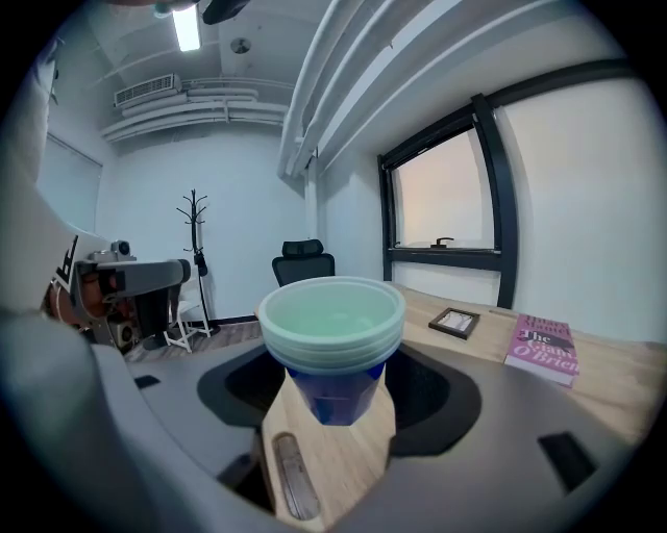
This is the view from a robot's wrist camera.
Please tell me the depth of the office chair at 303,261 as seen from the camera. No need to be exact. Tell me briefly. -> 1209 millimeters, roughly.
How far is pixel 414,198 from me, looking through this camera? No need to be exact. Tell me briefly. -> 1024 millimeters from the camera.
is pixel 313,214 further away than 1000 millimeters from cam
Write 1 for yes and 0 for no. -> 1
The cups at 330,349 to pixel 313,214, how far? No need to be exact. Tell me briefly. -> Estimated: 1668 millimeters.
